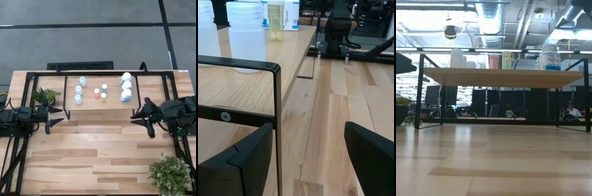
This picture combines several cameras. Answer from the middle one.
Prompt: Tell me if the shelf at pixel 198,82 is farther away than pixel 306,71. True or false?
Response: False.

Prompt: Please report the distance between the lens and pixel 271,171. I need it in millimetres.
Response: Around 248 millimetres.

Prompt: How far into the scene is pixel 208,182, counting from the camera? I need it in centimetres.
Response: Around 4.0 centimetres.

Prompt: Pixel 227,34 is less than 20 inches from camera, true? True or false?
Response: True.

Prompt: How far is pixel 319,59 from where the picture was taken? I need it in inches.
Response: Around 27.4 inches.

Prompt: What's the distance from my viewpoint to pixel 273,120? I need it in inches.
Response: Around 4.6 inches.

